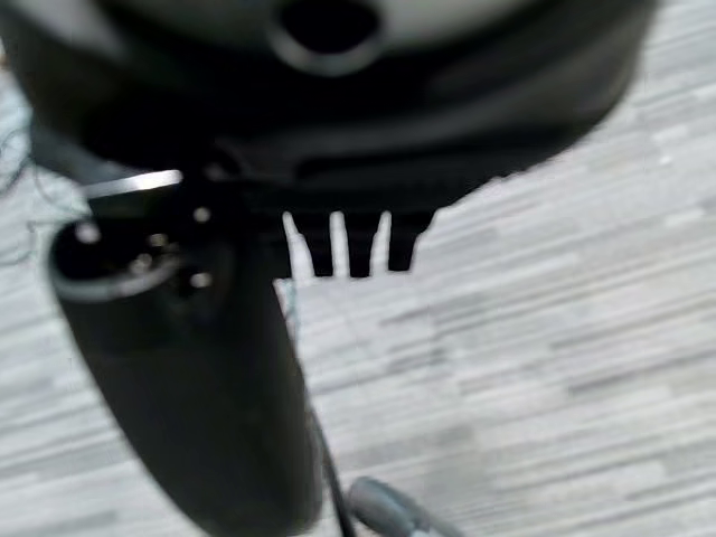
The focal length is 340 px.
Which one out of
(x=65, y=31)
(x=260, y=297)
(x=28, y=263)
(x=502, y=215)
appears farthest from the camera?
(x=28, y=263)

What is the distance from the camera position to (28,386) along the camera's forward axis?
793 millimetres

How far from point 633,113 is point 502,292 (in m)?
0.441

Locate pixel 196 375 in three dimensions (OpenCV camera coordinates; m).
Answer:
(-0.031, 0.019, 0.065)

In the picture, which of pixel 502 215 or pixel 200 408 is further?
pixel 502 215

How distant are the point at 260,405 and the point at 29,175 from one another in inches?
55.31

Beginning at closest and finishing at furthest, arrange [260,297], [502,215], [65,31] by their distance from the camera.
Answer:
[65,31]
[260,297]
[502,215]

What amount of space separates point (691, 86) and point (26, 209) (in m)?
1.663

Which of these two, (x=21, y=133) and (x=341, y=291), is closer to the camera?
(x=341, y=291)

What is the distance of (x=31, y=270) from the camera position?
0.890 metres

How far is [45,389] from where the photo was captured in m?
0.780

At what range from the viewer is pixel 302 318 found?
0.698 m

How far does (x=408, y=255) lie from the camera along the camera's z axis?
0.383 feet

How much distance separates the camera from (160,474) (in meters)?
0.082

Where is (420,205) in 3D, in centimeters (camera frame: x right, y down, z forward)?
(1.2, -1.5, 6.8)

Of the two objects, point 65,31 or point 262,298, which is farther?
point 262,298

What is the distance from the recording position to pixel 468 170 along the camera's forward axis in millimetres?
58

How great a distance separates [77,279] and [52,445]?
1.007 m

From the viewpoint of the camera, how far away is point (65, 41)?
0.123ft

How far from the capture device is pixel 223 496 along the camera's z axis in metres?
0.085

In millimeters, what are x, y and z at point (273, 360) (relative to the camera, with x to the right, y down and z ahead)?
(-19, 18, 74)

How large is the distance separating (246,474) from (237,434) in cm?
1.5
